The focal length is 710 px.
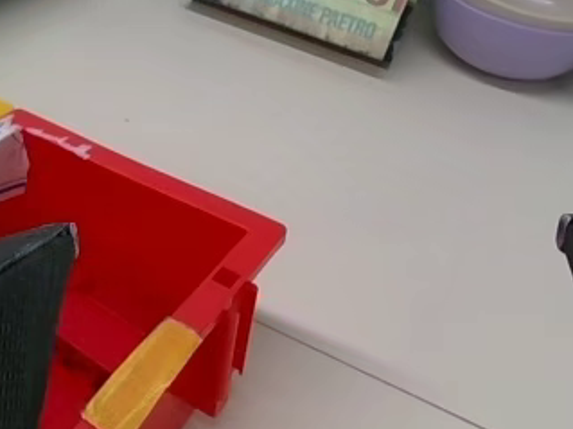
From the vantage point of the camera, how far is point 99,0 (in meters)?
0.54

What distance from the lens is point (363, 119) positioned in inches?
18.87

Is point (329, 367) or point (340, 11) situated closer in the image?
point (329, 367)

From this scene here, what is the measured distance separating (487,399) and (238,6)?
349mm

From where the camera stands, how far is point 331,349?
0.32 m

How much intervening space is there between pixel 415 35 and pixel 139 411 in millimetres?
472

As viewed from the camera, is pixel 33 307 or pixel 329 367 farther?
pixel 329 367

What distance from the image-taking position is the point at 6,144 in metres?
0.25

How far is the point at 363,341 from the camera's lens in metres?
0.33

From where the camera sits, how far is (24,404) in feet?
0.27

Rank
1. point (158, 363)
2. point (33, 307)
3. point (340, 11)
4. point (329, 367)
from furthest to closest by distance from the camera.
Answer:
1. point (340, 11)
2. point (329, 367)
3. point (158, 363)
4. point (33, 307)

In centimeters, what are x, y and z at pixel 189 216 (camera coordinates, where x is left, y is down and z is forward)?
(3.5, 0.0, 25.0)

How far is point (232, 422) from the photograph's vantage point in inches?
11.10

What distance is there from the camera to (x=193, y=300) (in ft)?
0.70

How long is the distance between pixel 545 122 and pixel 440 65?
91 mm

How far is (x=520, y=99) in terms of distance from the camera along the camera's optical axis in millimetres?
533

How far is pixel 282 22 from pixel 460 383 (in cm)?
31.3

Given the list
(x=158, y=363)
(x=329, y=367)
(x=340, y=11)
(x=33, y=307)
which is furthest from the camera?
(x=340, y=11)

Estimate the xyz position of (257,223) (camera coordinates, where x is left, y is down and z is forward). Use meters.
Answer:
(0.010, 0.003, 0.247)

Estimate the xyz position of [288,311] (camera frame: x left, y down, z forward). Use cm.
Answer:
(0.0, 4.5, 33.1)

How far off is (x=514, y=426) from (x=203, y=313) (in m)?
0.17

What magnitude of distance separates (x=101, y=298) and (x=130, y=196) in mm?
60
